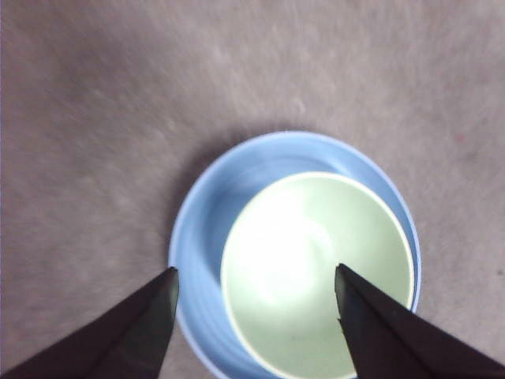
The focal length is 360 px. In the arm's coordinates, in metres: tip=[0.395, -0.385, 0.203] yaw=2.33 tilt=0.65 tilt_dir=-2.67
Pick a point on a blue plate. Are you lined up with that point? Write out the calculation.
Blue plate: at (271, 157)
Where the gripper would land if lowered straight down: (216, 282)
Gap right in the picture ≈ 0.040 m
Gap up in the picture ≈ 0.097 m
Picture right, in the arm's axes = (cos(yaw), sin(yaw)) = (cos(2.33), sin(2.33)) = (-0.688, 0.725)
Picture up, in the arm's axes = (-sin(yaw), cos(yaw)) = (-0.725, -0.688)
Move = gap right × picture right + gap up × picture up = 0.040 × (-0.688, 0.725) + 0.097 × (-0.725, -0.688) = (-0.098, -0.038) m
New position = tip + move = (0.395, -0.385) + (-0.098, -0.038) = (0.297, -0.423) m
Length of the move = √((-0.098)² + (-0.038)²) = 0.105 m
Lined up (within 0.02 m)? 0.105 ≥ 0.02, so no
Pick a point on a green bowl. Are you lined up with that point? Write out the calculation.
Green bowl: at (312, 221)
Where the gripper would land if lowered straight down: (216, 282)
Gap right in the picture ≈ 0.080 m
Gap up in the picture ≈ 0.048 m
Picture right, in the arm's axes = (cos(yaw), sin(yaw)) = (cos(2.33), sin(2.33)) = (-0.688, 0.725)
Picture up, in the arm's axes = (-sin(yaw), cos(yaw)) = (-0.725, -0.688)
Move = gap right × picture right + gap up × picture up = 0.080 × (-0.688, 0.725) + 0.048 × (-0.725, -0.688) = (-0.090, 0.025) m
New position = tip + move = (0.395, -0.385) + (-0.090, 0.025) = (0.305, -0.360) m
Length of the move = √((-0.090)² + 0.025²) = 0.093 m
Lined up (within 0.02 m)? 0.093 ≥ 0.02, so no
